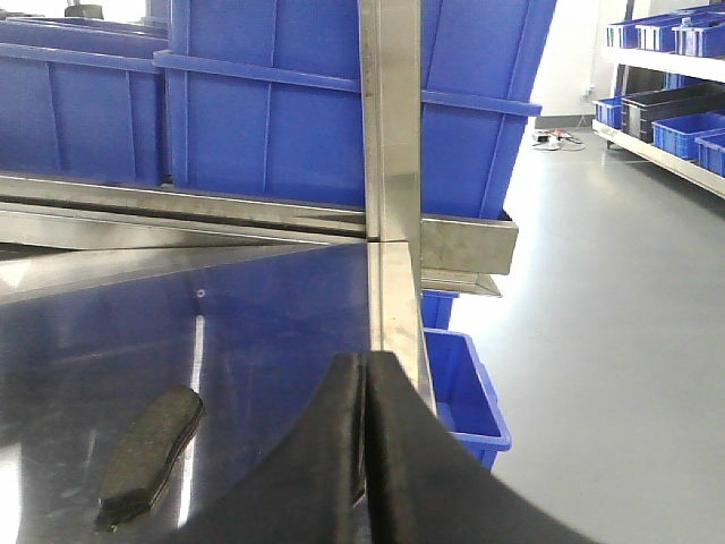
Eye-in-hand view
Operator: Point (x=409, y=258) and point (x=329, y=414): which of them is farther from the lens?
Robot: point (x=409, y=258)
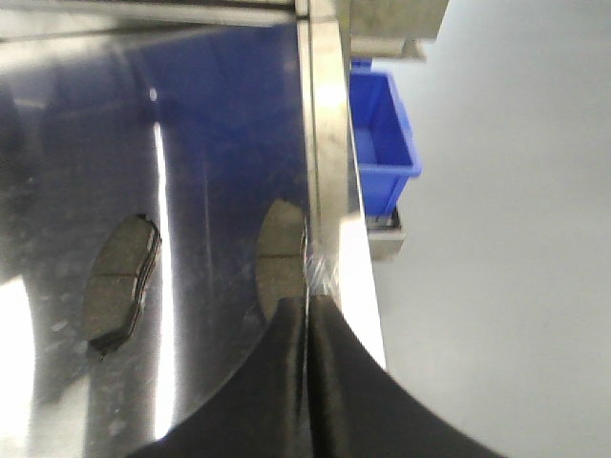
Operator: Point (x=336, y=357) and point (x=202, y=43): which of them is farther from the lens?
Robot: point (x=202, y=43)
